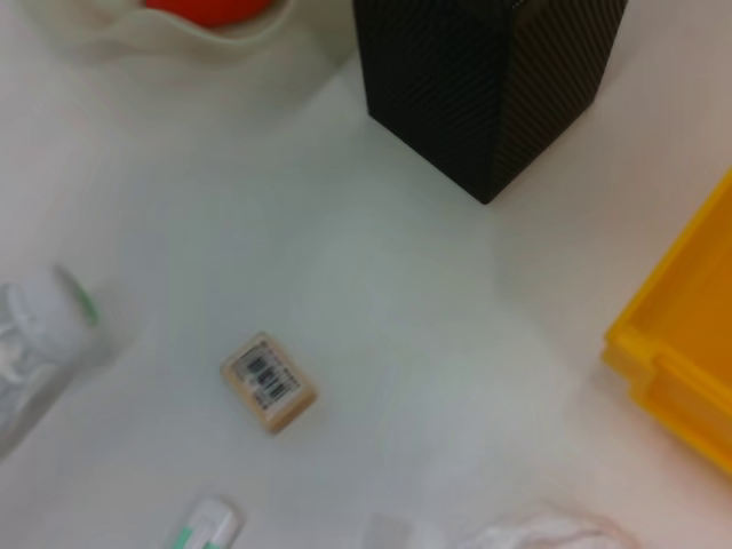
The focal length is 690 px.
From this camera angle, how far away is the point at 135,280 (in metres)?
0.29

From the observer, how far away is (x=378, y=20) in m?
0.25

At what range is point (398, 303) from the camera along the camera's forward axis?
27.8 centimetres

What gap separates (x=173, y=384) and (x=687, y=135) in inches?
9.31

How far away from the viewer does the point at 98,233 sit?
304mm

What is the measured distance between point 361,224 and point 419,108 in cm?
5.4

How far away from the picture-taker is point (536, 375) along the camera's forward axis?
0.26m

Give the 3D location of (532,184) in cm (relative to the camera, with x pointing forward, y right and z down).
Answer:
(29.4, 6.7, -3.9)

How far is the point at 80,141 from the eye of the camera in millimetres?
326

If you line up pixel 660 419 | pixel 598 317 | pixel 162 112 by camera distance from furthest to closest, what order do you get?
pixel 162 112 → pixel 598 317 → pixel 660 419

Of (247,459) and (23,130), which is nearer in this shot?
(247,459)

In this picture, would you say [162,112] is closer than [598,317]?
No

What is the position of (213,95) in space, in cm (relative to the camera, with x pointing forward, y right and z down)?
(32.9, -7.6, -8.6)

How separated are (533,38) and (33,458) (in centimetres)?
23.5

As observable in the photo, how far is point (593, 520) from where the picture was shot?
0.24 m

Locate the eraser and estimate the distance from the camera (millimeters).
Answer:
[269, 381], 256 millimeters

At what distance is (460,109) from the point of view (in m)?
0.25

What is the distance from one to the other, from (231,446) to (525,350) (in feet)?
0.38
